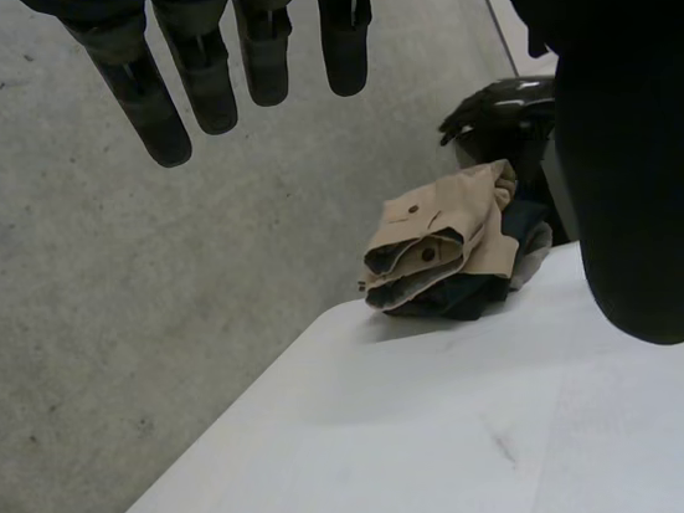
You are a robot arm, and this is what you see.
### Pick the nearer of the point at x=483, y=11 and the point at x=432, y=373.
The point at x=432, y=373.

### Pick the nearer of the point at x=450, y=278 and the point at x=365, y=439.
The point at x=365, y=439.

### Pick the nearer of the point at x=422, y=24 and the point at x=545, y=262.
The point at x=545, y=262.

### In this photo, does the point at x=324, y=471 lie less than 110 cm from the point the shot was taken from?
Yep.

### how far is the point at x=365, y=439 from the point at x=483, y=11 in real life
Approx. 240.7 cm.

